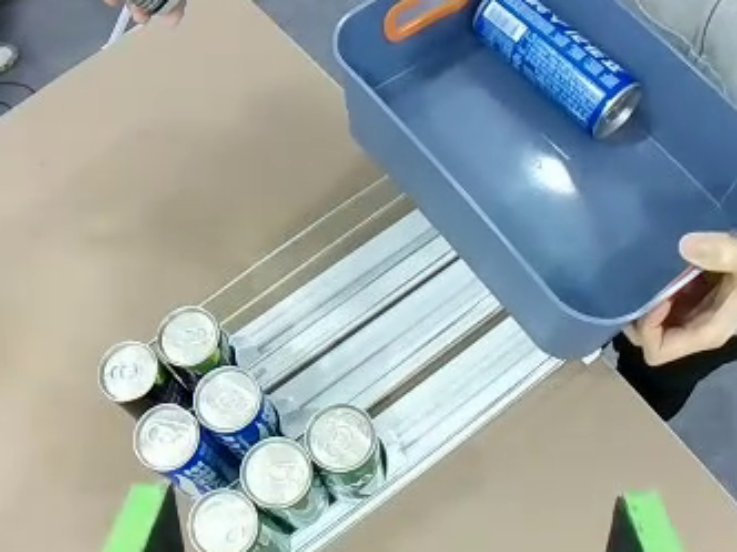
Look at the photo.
Compute the depth of the surface at (52, 322) in camera coordinates.

approximately 30.8 inches

Give the depth of the surface at (367, 440) relative to the camera.

approximately 22.3 inches

What's the distance to the surface at (178, 377) from the camera position?

approximately 26.0 inches

Camera-to-surface at (9, 278) range?

approximately 31.9 inches

Which is further into the scene, the surface at (329, 271) or the surface at (411, 76)?

the surface at (329, 271)

i need the depth for the surface at (427, 349)

approximately 28.9 inches

